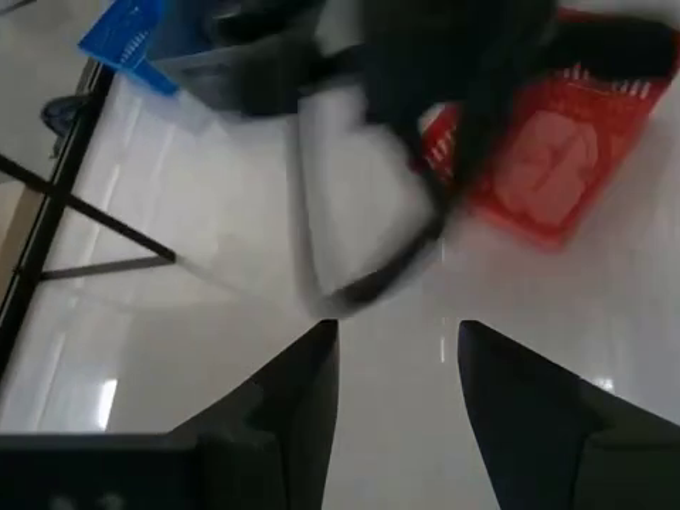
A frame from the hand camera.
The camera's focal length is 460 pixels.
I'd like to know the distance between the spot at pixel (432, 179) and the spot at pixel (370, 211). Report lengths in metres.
0.216m.
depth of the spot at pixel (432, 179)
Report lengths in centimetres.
17.7cm.
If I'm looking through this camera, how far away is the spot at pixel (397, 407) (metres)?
0.327m.
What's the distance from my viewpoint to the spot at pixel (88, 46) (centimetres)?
60.5cm.
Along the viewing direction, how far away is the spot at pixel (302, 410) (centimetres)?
6.8cm.
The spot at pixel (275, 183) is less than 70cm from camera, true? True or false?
True.
